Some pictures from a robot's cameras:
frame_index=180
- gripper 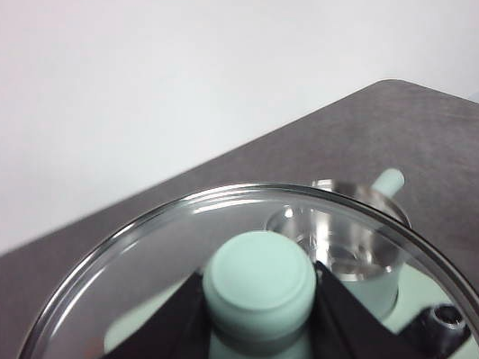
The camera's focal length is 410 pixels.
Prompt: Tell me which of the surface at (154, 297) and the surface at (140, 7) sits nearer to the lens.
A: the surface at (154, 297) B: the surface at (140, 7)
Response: A

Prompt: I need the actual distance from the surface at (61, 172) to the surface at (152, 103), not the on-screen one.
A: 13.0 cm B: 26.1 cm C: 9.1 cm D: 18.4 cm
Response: D

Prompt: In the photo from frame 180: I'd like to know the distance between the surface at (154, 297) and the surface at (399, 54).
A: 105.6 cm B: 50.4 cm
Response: A

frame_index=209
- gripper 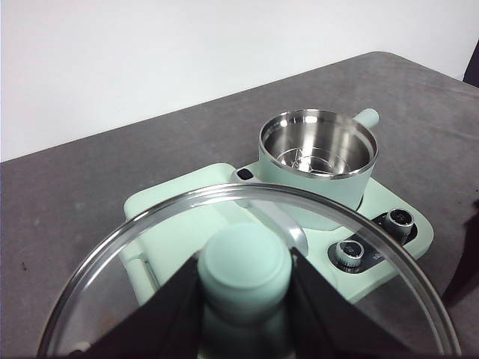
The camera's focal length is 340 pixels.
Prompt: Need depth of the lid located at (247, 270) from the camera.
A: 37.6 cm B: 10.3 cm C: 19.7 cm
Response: B

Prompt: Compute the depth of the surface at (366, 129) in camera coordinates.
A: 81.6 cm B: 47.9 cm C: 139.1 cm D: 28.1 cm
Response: B

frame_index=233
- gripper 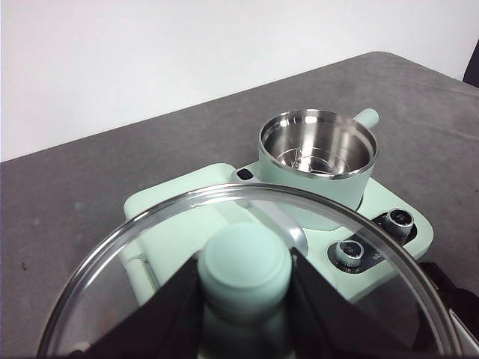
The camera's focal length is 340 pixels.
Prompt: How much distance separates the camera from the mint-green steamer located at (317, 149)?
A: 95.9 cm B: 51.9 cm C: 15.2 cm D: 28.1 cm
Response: B

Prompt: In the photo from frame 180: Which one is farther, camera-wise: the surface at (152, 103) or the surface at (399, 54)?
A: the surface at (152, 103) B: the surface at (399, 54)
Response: B

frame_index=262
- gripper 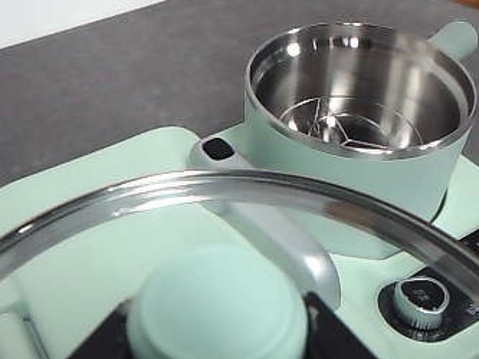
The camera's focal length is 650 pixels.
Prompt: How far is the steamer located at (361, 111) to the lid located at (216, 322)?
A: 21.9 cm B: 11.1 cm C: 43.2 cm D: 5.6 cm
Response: C

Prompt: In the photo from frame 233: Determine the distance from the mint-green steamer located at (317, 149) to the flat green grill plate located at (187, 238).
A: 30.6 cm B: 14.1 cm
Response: A

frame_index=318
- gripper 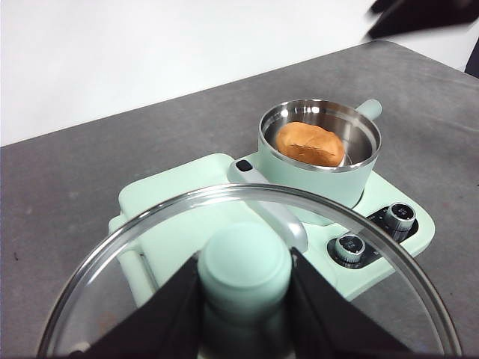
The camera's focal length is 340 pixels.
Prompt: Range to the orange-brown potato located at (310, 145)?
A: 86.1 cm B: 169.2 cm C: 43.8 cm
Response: C

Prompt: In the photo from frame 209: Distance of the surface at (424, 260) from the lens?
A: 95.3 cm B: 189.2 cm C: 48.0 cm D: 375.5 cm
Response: C

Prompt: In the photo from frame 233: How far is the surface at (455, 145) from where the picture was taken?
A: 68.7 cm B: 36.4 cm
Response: A

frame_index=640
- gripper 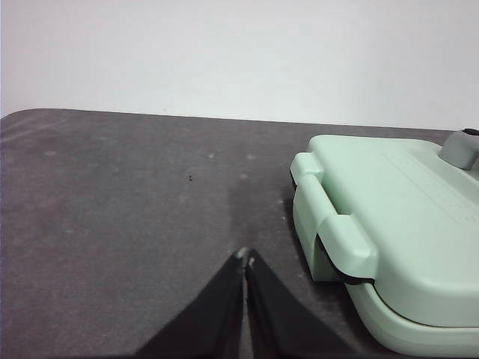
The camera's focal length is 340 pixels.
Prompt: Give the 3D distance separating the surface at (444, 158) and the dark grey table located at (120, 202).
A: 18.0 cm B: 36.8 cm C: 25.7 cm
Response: B

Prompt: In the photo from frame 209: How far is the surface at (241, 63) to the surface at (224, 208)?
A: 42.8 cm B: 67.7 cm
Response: B

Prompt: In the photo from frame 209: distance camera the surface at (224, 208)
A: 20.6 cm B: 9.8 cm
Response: A

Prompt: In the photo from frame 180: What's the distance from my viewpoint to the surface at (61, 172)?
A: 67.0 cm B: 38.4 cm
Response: A

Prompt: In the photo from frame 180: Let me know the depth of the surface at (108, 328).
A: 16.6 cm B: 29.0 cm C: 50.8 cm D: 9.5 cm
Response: A

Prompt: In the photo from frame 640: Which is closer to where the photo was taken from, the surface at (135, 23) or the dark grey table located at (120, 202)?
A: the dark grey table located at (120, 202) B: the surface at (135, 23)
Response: A

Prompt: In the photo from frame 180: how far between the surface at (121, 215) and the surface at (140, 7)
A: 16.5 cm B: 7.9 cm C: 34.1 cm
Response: C

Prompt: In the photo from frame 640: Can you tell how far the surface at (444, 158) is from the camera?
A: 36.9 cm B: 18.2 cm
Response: A

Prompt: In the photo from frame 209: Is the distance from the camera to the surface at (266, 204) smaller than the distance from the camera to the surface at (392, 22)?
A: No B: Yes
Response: B

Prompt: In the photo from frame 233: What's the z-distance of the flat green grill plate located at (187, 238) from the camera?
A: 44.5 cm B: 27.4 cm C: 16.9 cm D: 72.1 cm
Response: B

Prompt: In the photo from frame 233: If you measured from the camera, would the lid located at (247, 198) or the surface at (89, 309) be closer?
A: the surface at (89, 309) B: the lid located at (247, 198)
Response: A

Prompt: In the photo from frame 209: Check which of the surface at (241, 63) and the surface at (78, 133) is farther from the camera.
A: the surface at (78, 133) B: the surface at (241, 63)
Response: B

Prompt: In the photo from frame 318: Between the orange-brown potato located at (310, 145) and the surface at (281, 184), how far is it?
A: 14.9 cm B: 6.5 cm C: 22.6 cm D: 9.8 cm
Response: B

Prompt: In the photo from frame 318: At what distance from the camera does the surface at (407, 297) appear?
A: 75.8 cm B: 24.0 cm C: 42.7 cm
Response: C

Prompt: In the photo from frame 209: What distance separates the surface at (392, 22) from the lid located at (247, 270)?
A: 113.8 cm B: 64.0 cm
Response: A

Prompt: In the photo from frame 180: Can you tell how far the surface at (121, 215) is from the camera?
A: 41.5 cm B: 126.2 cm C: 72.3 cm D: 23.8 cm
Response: C

